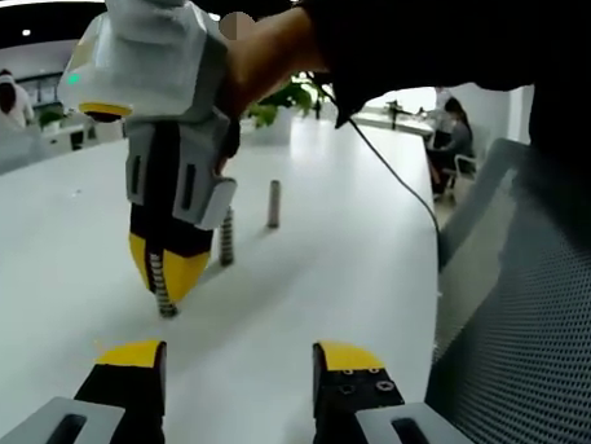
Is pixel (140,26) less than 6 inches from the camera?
yes

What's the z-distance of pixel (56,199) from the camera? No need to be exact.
15 inches

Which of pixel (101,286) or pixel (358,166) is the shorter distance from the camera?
pixel (101,286)

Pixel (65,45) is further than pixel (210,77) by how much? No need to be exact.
95 inches

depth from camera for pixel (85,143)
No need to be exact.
82 inches

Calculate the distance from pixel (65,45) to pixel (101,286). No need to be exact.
199 inches

